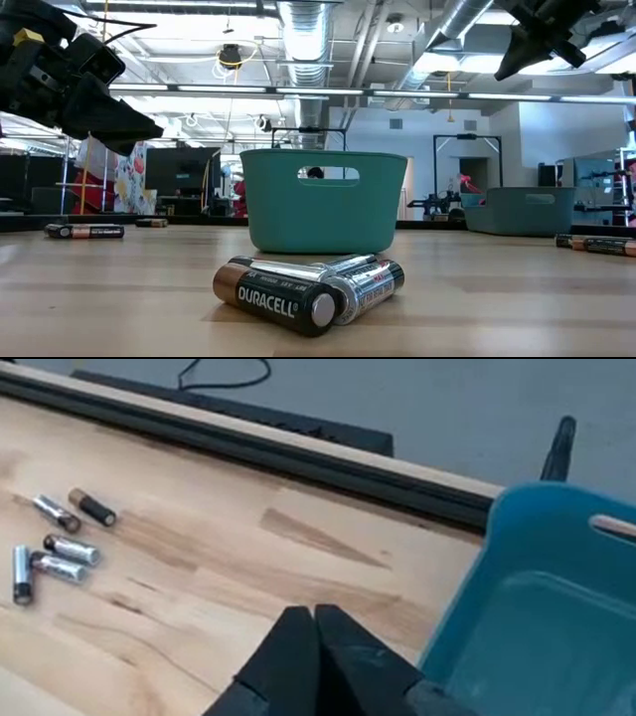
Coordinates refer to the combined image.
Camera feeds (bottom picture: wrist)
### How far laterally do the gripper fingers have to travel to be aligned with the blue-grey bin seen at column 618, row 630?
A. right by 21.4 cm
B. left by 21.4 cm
A.

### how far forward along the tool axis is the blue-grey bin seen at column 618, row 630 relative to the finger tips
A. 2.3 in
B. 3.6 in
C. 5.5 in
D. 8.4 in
D.

